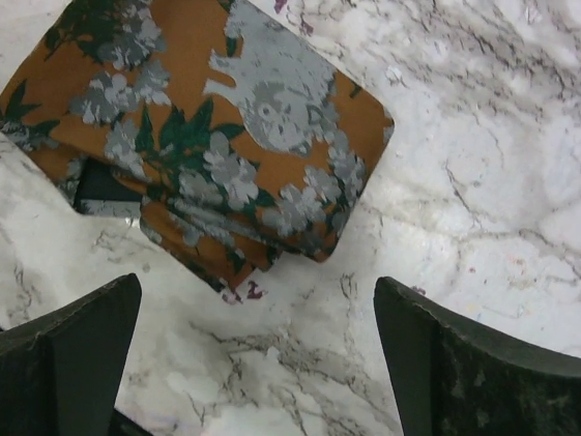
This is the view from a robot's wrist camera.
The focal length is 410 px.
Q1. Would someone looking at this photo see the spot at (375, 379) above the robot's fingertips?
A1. Nope.

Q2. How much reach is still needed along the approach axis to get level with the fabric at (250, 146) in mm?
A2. Ignoring sideways offset, the fabric at (250, 146) is ahead of the fingertips along the gripper's pointing direction by 29 mm.

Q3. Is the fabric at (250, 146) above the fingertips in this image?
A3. Yep.

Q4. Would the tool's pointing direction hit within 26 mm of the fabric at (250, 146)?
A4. Nope.

